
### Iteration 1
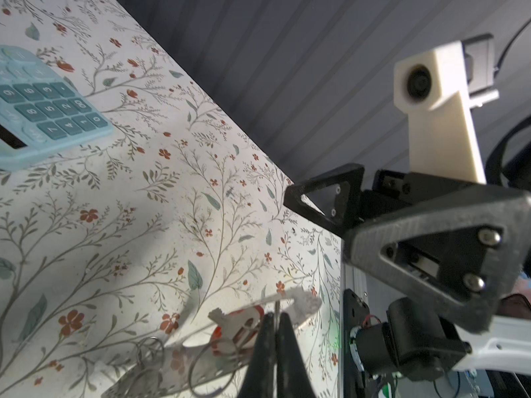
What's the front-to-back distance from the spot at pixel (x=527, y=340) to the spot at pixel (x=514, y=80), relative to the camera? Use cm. Approximately 10.8cm.
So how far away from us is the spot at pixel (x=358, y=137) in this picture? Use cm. About 48.9cm from the camera.

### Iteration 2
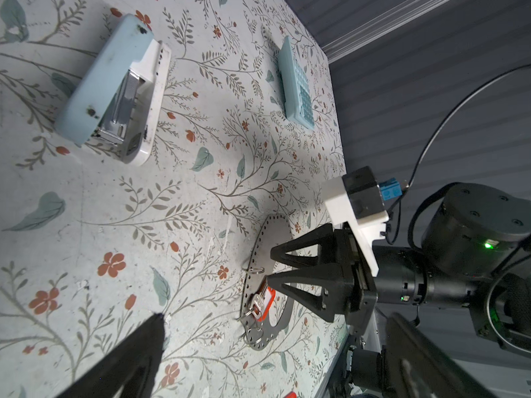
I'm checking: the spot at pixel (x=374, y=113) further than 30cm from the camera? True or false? True.
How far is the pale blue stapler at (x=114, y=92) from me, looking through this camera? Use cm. About 15.3cm.

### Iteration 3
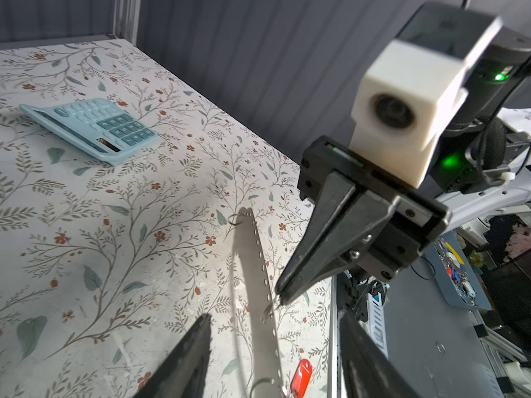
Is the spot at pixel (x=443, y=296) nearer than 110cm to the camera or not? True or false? True.
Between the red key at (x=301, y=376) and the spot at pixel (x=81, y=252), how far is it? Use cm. It's about 32.7cm.
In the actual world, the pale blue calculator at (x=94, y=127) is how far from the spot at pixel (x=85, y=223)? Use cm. Estimated: 15.3cm.
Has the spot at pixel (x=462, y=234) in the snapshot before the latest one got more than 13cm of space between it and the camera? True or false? True.
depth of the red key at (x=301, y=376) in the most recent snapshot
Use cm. It's about 31.3cm away.

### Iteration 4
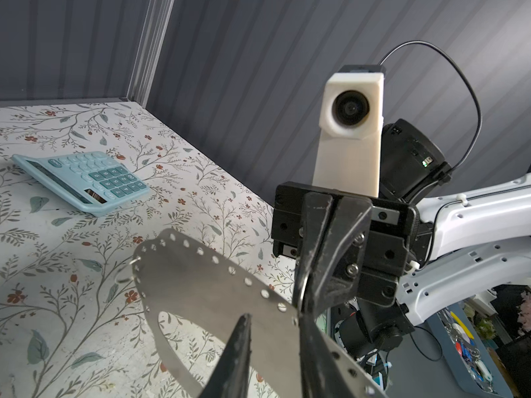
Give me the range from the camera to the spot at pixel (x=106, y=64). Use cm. Somewhere near 57.6cm.
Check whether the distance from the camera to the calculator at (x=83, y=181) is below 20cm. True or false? False.
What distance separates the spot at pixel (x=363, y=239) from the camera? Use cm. 14.8cm from the camera.
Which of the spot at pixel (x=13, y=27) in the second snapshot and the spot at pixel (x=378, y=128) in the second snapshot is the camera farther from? The more distant is the spot at pixel (x=378, y=128) in the second snapshot.
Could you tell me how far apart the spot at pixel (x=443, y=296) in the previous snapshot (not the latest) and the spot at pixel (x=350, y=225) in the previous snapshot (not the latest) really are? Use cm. I get 72.9cm.
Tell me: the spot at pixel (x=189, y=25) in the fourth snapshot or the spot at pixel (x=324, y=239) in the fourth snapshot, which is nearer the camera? Going with the spot at pixel (x=324, y=239) in the fourth snapshot.
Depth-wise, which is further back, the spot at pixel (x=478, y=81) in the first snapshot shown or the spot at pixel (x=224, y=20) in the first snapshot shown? The spot at pixel (x=224, y=20) in the first snapshot shown is deeper.
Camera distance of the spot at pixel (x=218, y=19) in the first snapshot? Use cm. It's 45.4cm away.
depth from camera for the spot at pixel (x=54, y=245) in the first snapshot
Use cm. 19.9cm from the camera.
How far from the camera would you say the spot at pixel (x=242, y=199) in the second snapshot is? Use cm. It's 28.4cm away.
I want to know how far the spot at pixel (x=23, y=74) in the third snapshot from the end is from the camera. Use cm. Estimated at 14.1cm.
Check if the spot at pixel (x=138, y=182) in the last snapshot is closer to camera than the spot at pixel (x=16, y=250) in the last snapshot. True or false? False.
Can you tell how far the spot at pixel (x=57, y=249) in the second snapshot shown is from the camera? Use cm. Close to 14.1cm.
